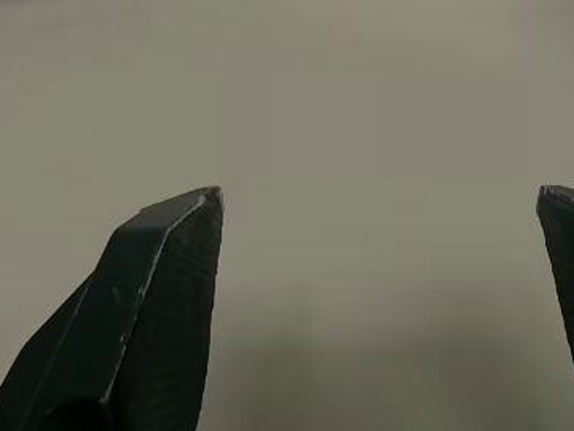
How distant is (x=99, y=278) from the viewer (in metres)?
0.072

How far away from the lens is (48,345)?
0.067 m

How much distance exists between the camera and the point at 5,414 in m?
0.064

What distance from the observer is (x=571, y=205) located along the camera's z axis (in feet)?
0.293

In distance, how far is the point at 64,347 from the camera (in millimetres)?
66
